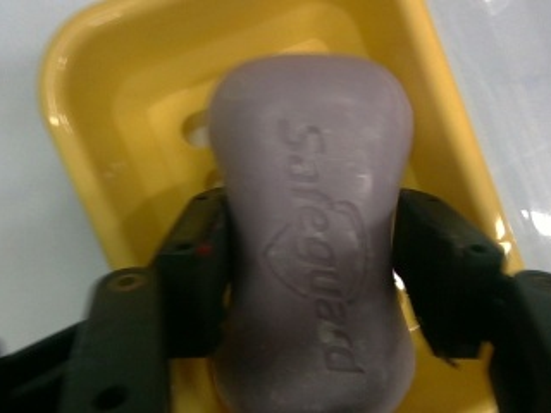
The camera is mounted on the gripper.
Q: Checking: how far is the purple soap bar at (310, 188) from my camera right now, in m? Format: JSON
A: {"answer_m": 0.071}
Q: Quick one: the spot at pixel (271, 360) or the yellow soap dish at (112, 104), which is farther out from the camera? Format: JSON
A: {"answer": "yellow soap dish at (112, 104)"}
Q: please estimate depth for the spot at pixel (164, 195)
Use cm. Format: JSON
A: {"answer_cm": 12.9}
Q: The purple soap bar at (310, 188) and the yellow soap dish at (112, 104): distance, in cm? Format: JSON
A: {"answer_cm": 8.5}
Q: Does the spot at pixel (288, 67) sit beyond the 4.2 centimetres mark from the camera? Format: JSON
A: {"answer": true}
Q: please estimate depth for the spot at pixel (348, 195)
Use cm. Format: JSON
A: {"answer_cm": 7.1}
